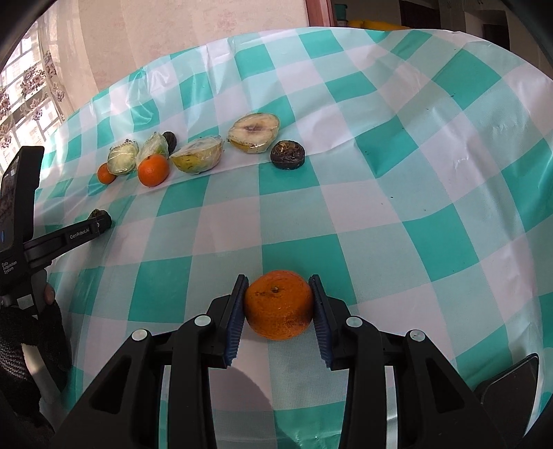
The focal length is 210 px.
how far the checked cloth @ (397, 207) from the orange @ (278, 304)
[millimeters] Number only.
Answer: 134
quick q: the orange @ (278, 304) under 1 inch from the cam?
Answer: No.
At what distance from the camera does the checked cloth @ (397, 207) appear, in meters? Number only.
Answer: 0.161
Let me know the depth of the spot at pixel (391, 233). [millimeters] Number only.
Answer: 146
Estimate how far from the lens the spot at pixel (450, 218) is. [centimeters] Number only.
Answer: 13.5
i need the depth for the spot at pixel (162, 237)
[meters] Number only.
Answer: 0.179
